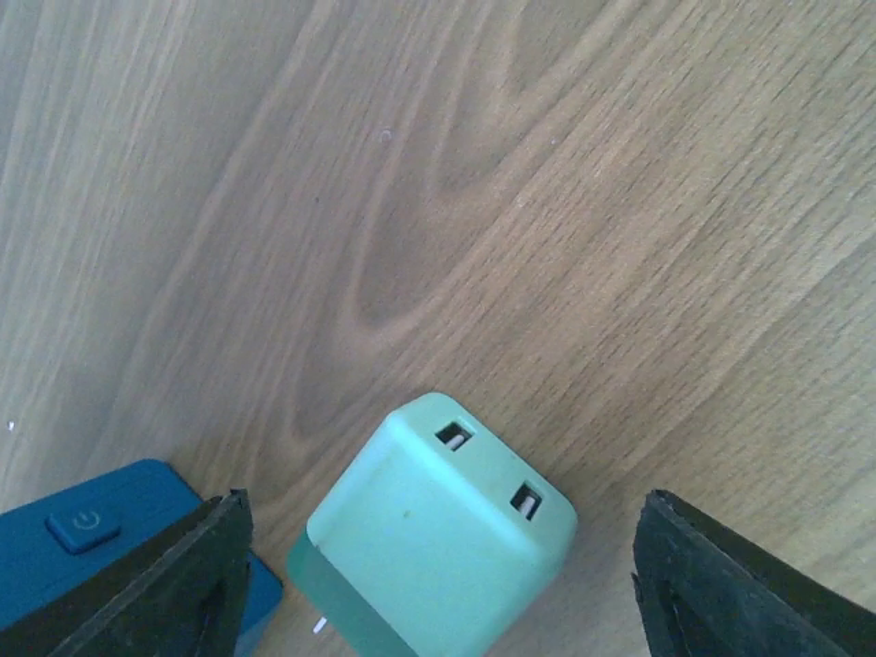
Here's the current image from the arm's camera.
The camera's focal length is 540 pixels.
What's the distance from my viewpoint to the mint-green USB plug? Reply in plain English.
The photo places the mint-green USB plug at a depth of 96 mm.

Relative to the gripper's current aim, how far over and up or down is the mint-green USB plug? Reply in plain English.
Aligning the claw with the mint-green USB plug in the gripper's own frame takes 0 mm to the left and 2 mm down.

